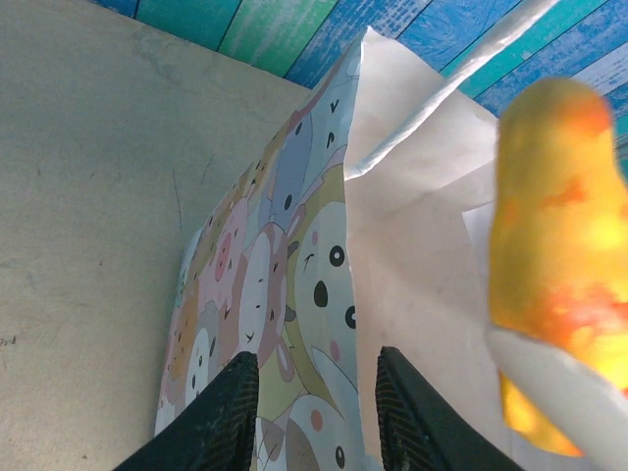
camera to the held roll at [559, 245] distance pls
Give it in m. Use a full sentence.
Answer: Seen from the camera, the held roll at [559, 245] lies at a depth of 0.099 m.
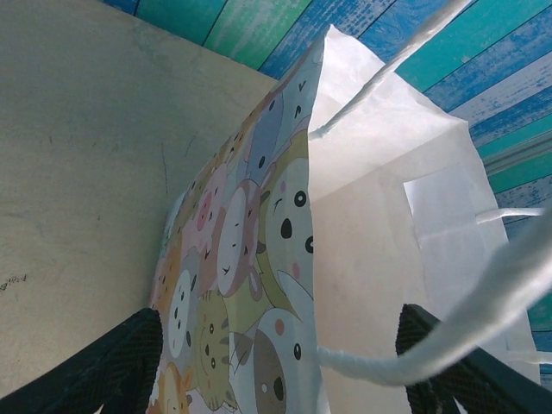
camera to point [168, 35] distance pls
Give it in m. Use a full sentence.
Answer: Seen from the camera, point [168, 35] lies at a depth of 0.440 m.
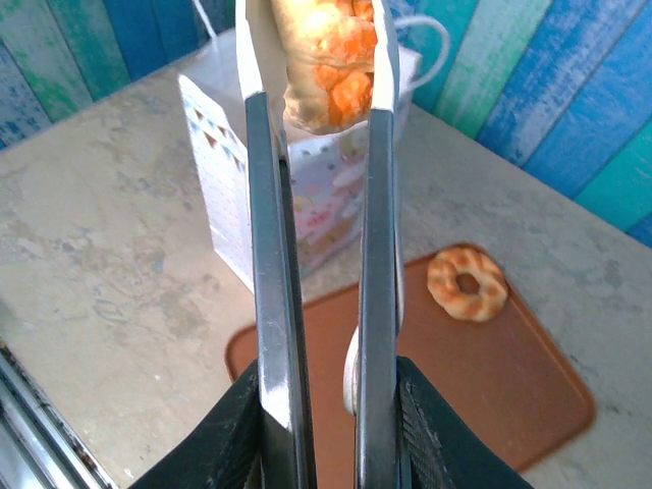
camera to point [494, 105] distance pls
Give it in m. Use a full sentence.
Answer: Seen from the camera, point [494, 105] lies at a depth of 0.657 m.
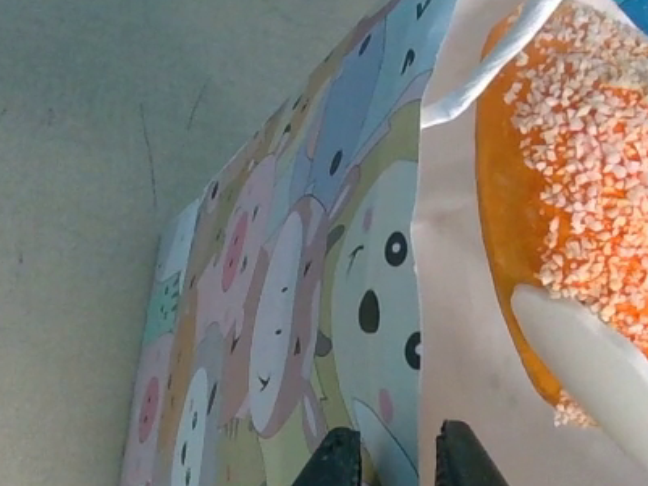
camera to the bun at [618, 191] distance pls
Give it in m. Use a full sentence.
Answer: Seen from the camera, the bun at [618, 191] lies at a depth of 0.132 m.
